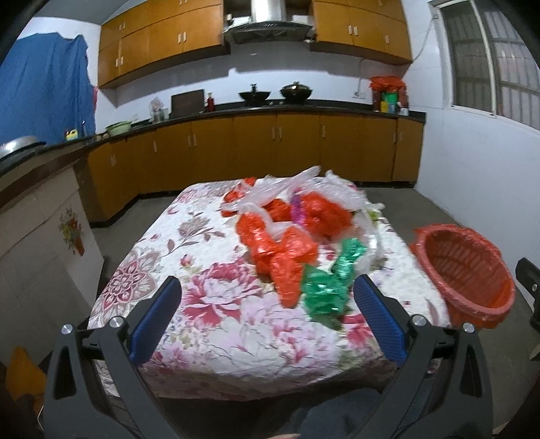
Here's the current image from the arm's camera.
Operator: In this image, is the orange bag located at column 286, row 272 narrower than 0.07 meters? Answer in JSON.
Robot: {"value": true}
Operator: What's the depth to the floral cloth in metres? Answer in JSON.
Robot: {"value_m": 0.205}
